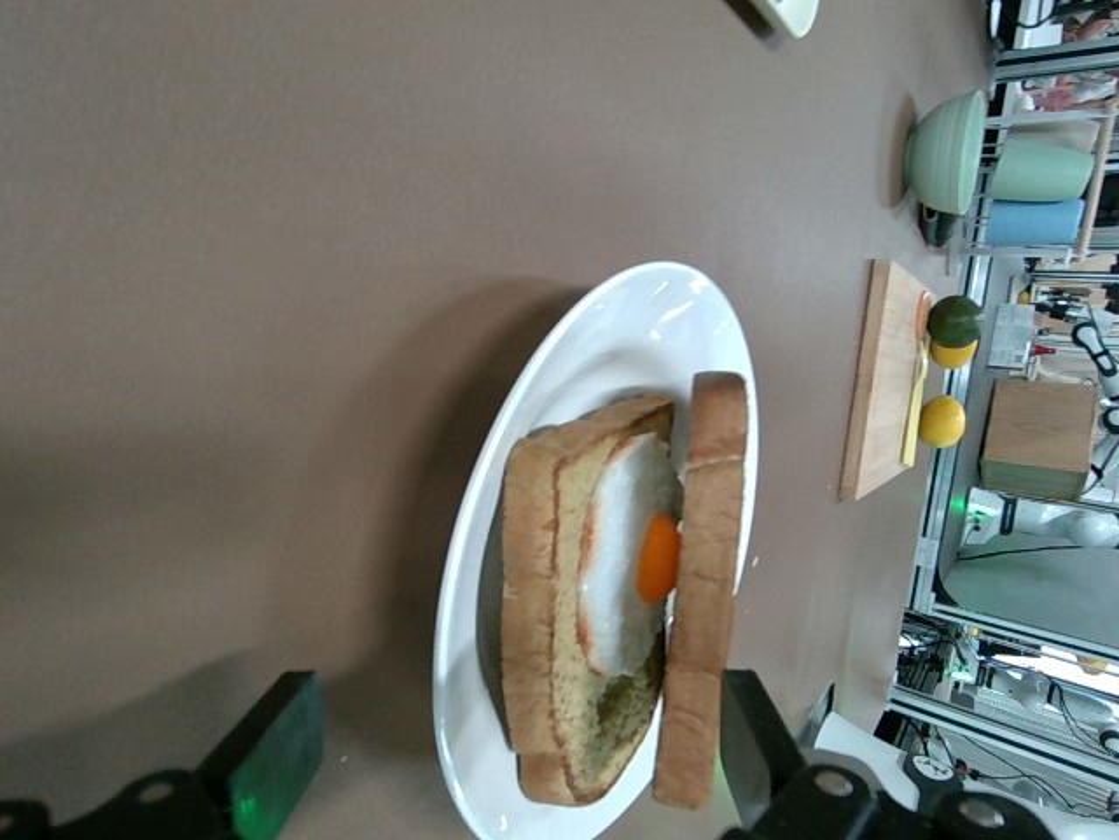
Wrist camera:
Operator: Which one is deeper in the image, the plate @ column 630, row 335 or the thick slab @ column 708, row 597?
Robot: The more distant is the plate.
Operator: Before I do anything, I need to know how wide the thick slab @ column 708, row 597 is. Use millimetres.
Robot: Approximately 18 mm.
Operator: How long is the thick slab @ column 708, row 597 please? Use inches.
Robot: 5.4 in.
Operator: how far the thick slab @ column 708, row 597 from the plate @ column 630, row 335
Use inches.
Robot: My estimate is 3.8 in.
